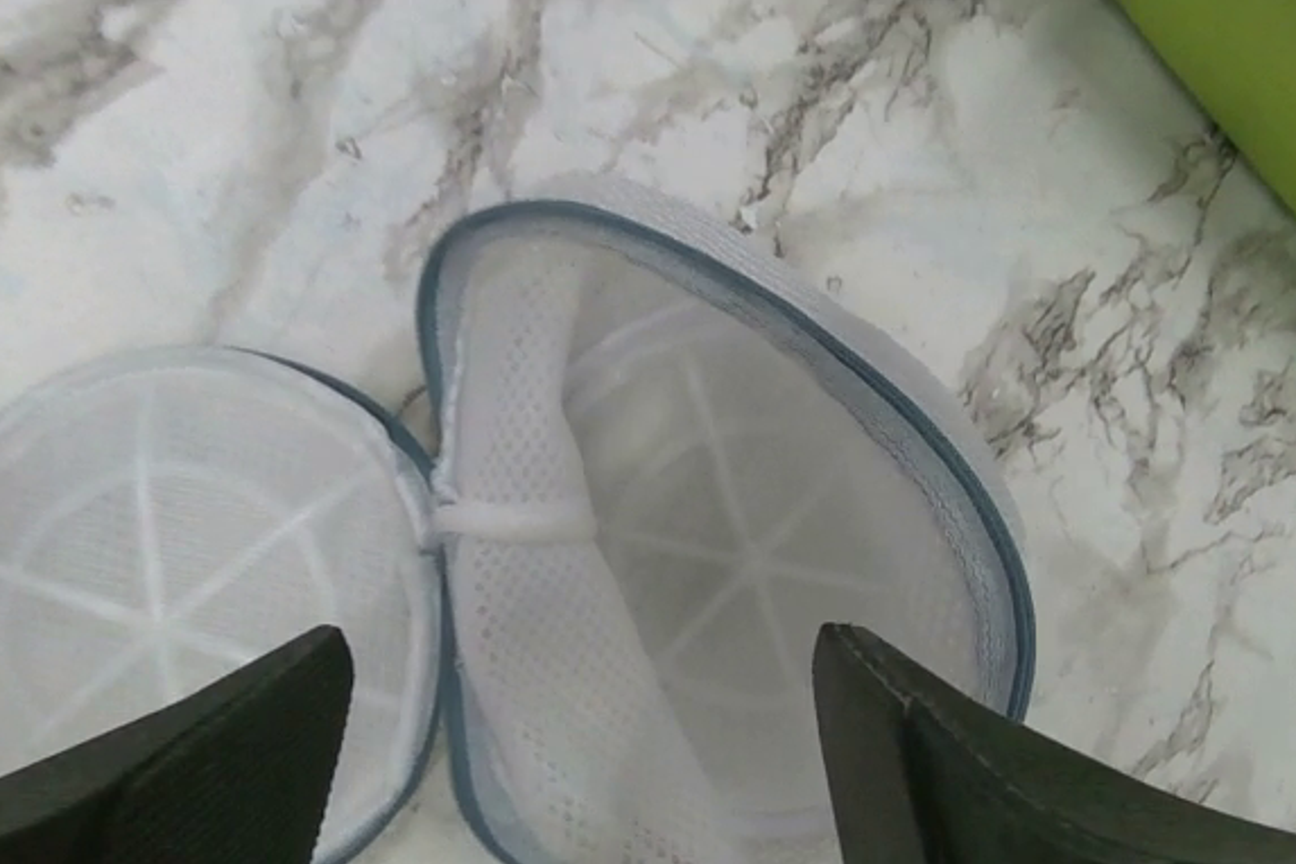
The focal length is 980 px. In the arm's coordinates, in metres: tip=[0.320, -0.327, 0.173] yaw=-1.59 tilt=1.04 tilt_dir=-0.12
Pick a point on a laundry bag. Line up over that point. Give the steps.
Laundry bag: at (724, 577)
Going straight down, the gripper lands at: (528, 658)
Error right in the image ~ 0.069 m
Error up in the image ~ 0.026 m
Image right, in the arm's axes = (cos(yaw), sin(yaw)) = (cos(-1.59), sin(-1.59)) = (-0.019, -1.000)
Image up, in the arm's axes = (-sin(yaw), cos(yaw)) = (1.000, -0.019)
Move = error right * image right + error up * image up = 0.069 * (-0.019, -1.000) + 0.026 * (1.000, -0.019) = (0.025, -0.069) m
Target = tip + move = (0.320, -0.327) + (0.025, -0.069) = (0.345, -0.396) m
Length of the move = sqrt(0.025**2 + (-0.069)**2) = 0.073 m
Lined up before the move (within 0.02 m)? 0.073 >= 0.02, so no
